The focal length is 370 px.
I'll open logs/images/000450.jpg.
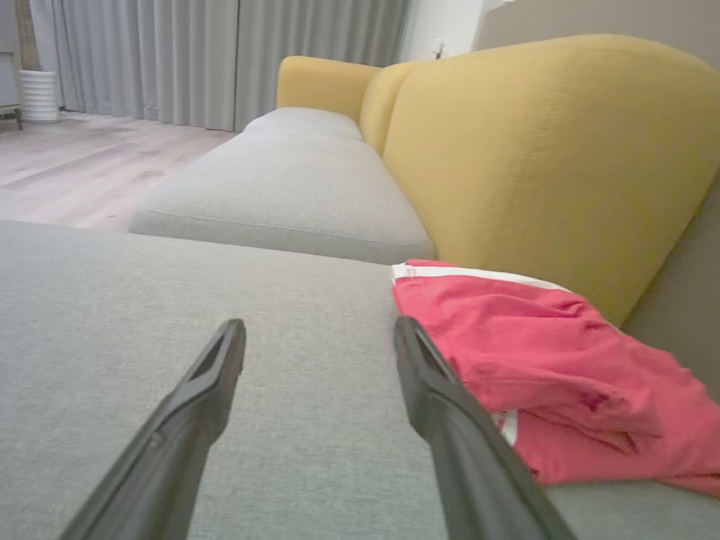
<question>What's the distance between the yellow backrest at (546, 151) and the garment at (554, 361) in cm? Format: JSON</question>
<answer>{"result_cm": 39.9}</answer>
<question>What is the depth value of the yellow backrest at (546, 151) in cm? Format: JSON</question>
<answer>{"result_cm": 54.7}</answer>
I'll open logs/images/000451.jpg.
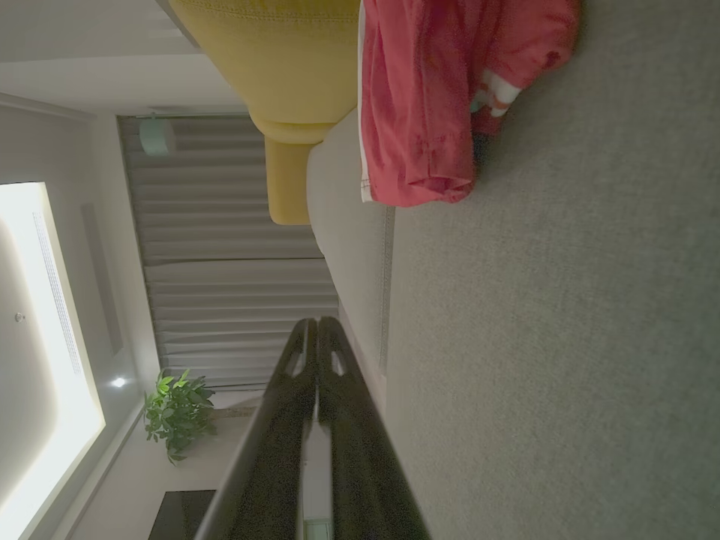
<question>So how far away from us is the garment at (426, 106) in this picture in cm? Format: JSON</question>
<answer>{"result_cm": 18.2}</answer>
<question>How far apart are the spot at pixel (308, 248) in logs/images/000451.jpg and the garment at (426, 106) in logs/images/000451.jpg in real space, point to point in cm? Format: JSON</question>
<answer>{"result_cm": 391.2}</answer>
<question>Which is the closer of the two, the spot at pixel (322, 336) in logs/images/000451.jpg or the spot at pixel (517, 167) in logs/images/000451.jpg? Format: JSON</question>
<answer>{"result": "spot at pixel (322, 336) in logs/images/000451.jpg"}</answer>
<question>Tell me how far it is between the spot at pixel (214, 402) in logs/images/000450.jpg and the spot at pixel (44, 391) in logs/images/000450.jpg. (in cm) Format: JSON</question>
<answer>{"result_cm": 19.0}</answer>
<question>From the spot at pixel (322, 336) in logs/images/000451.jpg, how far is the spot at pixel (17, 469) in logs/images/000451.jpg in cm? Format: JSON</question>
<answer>{"result_cm": 312.4}</answer>
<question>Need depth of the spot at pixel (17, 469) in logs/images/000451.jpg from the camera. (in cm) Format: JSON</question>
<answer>{"result_cm": 196.1}</answer>
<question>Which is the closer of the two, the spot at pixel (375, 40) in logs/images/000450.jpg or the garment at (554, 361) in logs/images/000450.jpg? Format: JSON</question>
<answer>{"result": "garment at (554, 361) in logs/images/000450.jpg"}</answer>
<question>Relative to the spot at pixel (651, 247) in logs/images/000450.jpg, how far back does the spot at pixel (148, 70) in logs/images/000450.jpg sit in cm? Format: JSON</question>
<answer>{"result_cm": 270.4}</answer>
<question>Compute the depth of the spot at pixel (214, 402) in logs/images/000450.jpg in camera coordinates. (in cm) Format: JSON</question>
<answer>{"result_cm": 7.9}</answer>
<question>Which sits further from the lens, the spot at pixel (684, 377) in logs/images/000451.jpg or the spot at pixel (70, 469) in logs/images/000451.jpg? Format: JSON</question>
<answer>{"result": "spot at pixel (70, 469) in logs/images/000451.jpg"}</answer>
